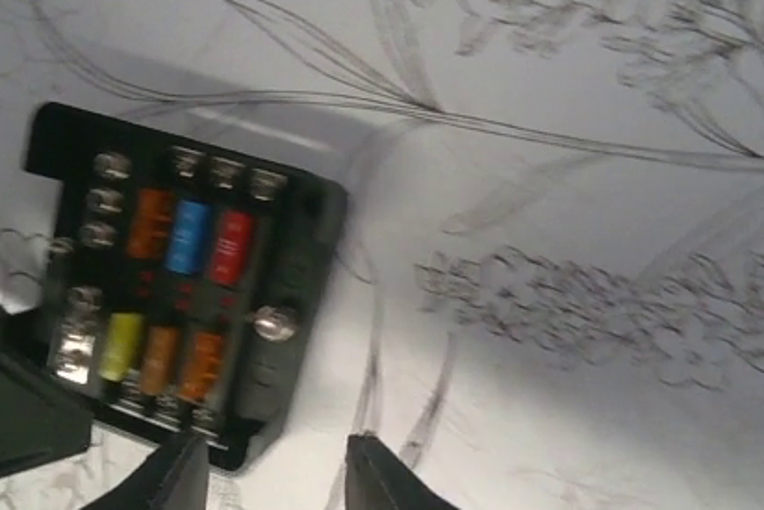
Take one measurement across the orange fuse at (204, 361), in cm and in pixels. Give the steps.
True span: about 2.1 cm
Edges: (191, 401), (214, 332)
Span in the image = sqrt((214 - 191)^2 + (401 - 332)^2) = 73 px
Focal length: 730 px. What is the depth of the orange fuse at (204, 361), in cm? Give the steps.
Distance = focal length * true span / span in the image = 730 * 2.1 / 73 = 21.0 cm
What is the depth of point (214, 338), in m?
0.203
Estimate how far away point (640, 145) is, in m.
0.190
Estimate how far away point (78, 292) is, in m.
0.211
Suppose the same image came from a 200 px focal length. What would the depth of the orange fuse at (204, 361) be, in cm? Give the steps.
Distance = focal length * true span / span in the image = 200 * 2.1 / 73 = 5.8 cm
